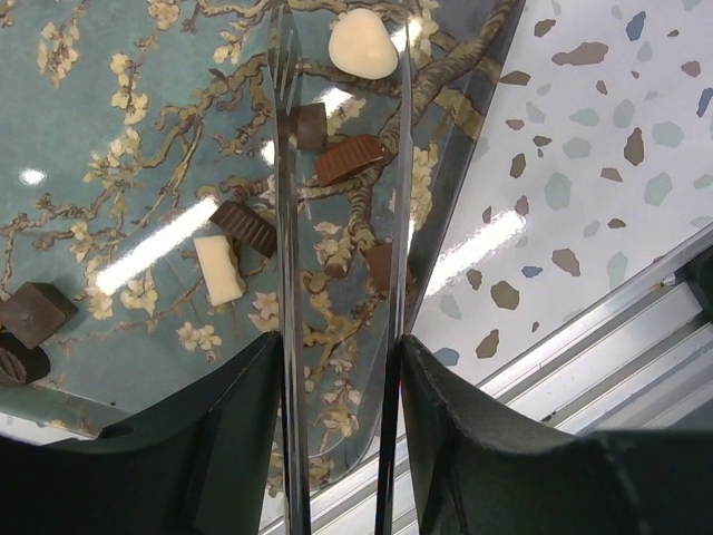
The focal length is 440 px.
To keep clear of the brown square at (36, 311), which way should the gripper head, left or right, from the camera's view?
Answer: right
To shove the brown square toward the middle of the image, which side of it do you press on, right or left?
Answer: left
